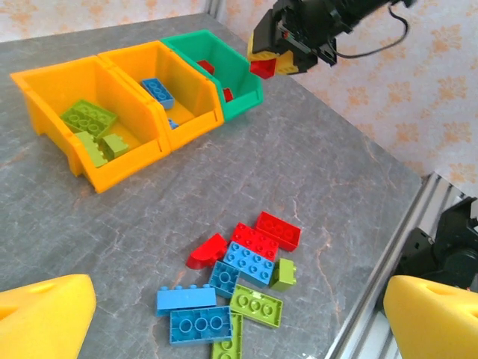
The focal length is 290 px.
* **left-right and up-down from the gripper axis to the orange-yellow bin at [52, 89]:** 26 cm left, then 1 cm up
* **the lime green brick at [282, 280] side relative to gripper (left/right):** Right
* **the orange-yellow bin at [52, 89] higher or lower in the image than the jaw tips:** Higher
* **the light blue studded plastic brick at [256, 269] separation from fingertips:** 29 cm
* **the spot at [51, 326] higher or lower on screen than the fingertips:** Lower
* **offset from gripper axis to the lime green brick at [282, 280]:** 5 cm right, then 20 cm down
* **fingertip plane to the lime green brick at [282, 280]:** 20 cm
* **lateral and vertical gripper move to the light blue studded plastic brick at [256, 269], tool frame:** 2 cm right, then 19 cm down
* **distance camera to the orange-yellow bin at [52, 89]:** 41 cm
